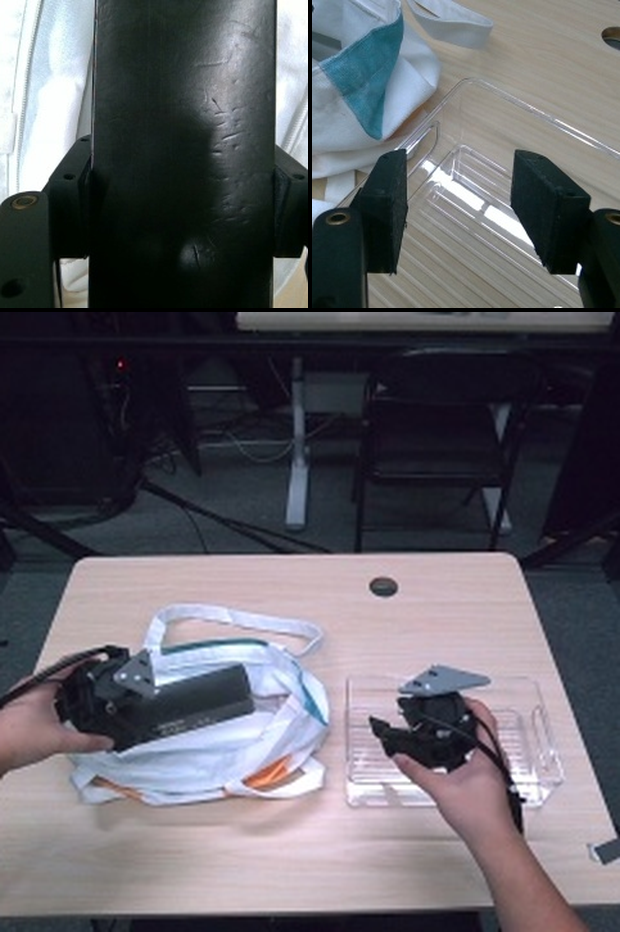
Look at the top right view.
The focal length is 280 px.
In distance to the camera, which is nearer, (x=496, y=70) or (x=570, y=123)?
(x=570, y=123)

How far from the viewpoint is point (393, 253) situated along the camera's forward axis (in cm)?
7.5

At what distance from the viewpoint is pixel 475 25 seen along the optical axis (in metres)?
0.25

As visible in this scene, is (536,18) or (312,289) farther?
(536,18)

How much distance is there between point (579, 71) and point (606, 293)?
292 mm

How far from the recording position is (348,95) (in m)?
0.16

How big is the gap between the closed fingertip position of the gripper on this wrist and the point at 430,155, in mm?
130

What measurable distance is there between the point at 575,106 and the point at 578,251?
0.23m

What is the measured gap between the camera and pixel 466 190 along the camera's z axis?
0.744 feet

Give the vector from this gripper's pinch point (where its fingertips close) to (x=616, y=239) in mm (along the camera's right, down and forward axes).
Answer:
(36, 12, -48)

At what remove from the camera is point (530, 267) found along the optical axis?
0.657ft

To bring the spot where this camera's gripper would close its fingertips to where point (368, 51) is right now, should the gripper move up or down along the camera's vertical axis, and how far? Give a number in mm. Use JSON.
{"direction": "up", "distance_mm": 70}

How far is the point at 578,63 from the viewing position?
32.3 centimetres

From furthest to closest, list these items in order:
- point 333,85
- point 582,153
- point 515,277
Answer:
point 582,153 → point 515,277 → point 333,85

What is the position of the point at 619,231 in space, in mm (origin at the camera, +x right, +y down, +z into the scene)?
(35, 18, 67)

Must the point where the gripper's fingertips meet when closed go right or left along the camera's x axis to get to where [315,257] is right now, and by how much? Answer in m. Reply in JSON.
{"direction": "left", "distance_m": 0.027}

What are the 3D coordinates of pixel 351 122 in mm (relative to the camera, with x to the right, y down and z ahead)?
(-71, -20, 166)

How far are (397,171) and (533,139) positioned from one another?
0.19m

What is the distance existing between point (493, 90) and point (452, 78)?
4.5 cm

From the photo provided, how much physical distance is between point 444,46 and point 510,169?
170mm

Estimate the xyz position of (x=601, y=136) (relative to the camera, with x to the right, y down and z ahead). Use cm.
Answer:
(12.3, -1.6, 27.0)

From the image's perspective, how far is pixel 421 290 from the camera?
0.18 m

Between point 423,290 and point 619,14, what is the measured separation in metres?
0.41

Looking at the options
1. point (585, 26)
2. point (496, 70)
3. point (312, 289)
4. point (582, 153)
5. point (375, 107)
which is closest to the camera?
point (312, 289)

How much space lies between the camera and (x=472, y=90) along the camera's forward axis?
28.8 centimetres

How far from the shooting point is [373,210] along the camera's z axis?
0.233 ft

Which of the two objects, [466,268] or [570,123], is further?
[570,123]
